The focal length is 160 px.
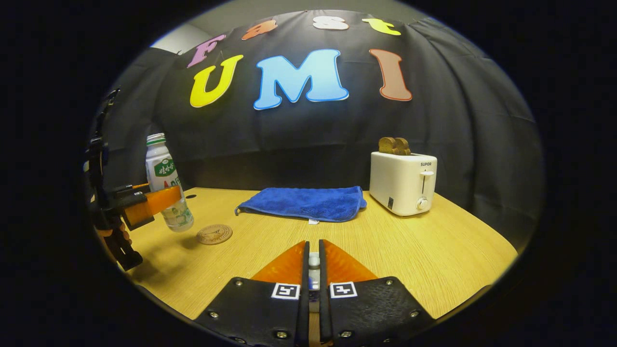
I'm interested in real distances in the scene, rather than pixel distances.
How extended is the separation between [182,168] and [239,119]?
47.5cm

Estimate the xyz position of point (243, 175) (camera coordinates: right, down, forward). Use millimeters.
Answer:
(-289, -9, 632)

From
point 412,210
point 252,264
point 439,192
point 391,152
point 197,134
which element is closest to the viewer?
point 252,264

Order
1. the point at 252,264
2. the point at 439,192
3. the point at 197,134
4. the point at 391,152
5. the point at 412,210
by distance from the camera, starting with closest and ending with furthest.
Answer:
the point at 252,264
the point at 412,210
the point at 391,152
the point at 439,192
the point at 197,134

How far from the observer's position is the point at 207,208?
44.2 cm

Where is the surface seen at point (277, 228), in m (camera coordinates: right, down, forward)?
(-0.074, 0.134, 0.337)

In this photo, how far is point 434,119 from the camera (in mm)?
467

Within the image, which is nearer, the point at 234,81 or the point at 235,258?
the point at 235,258

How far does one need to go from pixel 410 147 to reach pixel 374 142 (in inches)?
6.75

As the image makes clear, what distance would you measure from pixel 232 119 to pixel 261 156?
23.4 cm

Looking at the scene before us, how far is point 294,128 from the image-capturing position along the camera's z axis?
0.55 metres

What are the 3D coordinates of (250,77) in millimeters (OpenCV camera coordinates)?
(-255, -496, 504)

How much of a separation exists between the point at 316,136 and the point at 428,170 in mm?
401

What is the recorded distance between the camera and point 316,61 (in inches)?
18.53

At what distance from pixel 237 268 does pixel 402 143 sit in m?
0.52

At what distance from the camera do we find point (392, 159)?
35.4 cm

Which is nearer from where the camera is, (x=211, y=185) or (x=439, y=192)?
(x=439, y=192)

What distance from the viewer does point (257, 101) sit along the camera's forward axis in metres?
0.53

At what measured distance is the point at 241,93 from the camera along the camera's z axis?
52.6 cm

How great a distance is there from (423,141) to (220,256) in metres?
0.80

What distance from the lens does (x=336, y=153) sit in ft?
1.85

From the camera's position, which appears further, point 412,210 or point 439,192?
point 439,192

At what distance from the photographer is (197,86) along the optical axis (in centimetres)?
49.2
